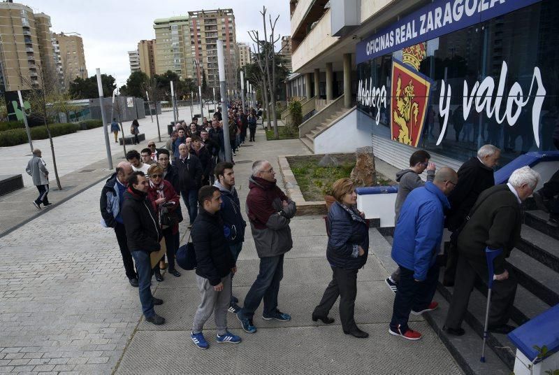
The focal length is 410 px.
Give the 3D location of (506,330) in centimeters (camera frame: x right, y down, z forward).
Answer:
(207, 130, 369)

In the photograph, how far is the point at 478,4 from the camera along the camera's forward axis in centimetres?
689

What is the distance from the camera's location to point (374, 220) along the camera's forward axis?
7.34 meters

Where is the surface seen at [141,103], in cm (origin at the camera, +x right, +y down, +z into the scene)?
(-1916, -1159, 5628)

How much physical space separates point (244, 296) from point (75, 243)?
162 inches

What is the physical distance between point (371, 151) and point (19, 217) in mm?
8268

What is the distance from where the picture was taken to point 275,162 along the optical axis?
15.0m

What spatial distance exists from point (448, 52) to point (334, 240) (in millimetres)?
6016

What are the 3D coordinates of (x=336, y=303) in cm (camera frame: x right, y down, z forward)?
(71, 144, 503)

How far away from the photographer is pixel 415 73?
9828mm

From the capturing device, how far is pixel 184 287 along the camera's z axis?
5547mm

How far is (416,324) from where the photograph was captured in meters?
4.40

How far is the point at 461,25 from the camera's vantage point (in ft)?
24.5

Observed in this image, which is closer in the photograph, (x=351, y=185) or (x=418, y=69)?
(x=351, y=185)

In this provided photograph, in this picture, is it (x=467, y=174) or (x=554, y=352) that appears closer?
(x=554, y=352)

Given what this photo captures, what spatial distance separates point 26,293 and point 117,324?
185 centimetres

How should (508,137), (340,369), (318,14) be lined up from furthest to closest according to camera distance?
1. (318,14)
2. (508,137)
3. (340,369)

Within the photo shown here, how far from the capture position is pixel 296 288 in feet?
17.5

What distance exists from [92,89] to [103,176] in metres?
67.3

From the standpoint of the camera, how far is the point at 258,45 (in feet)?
84.5

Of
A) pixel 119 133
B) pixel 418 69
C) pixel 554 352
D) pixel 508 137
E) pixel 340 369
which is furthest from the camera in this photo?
pixel 119 133

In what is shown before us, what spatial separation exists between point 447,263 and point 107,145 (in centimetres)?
1354

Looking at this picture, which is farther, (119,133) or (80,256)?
(119,133)
